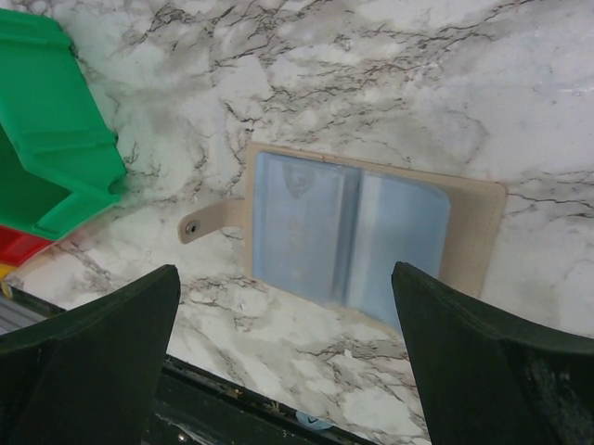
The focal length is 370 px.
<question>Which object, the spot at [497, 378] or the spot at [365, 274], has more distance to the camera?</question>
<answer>It would be the spot at [365, 274].</answer>
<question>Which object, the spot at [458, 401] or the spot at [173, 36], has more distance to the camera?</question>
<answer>It would be the spot at [173, 36].</answer>
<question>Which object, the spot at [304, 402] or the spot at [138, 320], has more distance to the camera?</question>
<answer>It would be the spot at [304, 402].</answer>
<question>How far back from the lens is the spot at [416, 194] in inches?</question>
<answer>Its depth is about 7.4 inches.</answer>
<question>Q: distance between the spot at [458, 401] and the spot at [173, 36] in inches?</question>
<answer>Looks like 10.9 inches.</answer>
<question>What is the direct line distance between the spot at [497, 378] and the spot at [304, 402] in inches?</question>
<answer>Approximately 10.2 inches.</answer>
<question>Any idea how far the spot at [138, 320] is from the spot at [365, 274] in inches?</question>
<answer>~5.8 inches</answer>
